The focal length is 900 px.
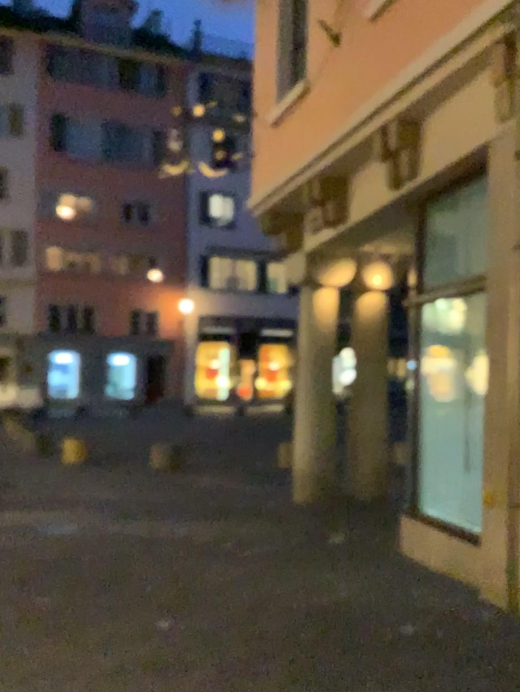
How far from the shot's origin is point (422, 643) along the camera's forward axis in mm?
4489

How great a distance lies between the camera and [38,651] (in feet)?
14.6

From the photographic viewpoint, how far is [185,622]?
195 inches

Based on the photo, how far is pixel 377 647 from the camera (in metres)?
4.44

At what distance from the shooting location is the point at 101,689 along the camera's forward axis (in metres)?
3.87
